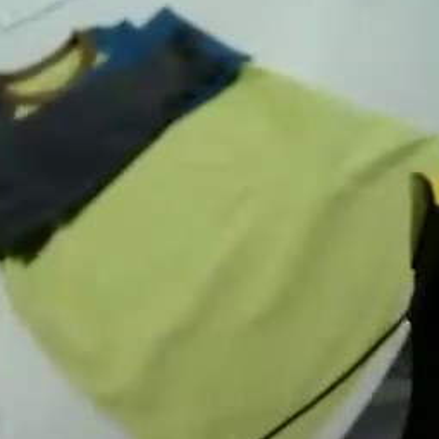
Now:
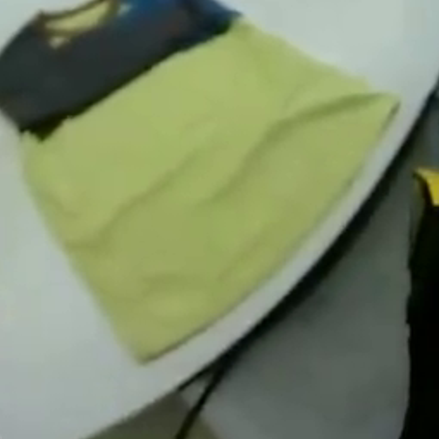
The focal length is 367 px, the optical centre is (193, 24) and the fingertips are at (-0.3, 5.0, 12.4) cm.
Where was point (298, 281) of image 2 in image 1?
[379, 382]
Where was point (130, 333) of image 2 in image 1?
out of view
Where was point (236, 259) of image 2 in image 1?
[314, 368]
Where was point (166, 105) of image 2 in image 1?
[183, 196]
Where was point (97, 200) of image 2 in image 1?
[123, 333]
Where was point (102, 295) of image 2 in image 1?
out of view
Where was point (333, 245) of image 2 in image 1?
[411, 325]
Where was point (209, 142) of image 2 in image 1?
[253, 229]
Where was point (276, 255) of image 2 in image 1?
[357, 359]
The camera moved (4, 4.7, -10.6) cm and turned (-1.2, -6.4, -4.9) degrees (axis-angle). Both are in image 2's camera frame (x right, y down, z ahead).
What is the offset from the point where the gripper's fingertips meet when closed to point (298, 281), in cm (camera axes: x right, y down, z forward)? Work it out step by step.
In image 1: (379, 382)
Lens distortion: too large to triangulate
Depth ≈ 23.0 cm
Right of the camera ≈ 8.4 cm
Down from the camera ≈ 20.4 cm
From the fingertips = (right, down, depth) − fingertips = (8.4, 20.4, 23.0) − (-0.3, 5.0, 12.4) = (8.7, 15.4, 10.6) cm
Between the fingers? no
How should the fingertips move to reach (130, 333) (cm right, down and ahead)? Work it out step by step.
In image 1: out of view, so can't triangulate
Depth ≈ 19.0 cm
Right of the camera ≈ -4.5 cm
Down from the camera ≈ 22.2 cm
From the fingertips = (right, down, depth) − fingertips = (-4.5, 22.2, 19.0) − (-0.3, 5.0, 12.4) = (-4.2, 17.2, 6.6) cm
Between the fingers? no
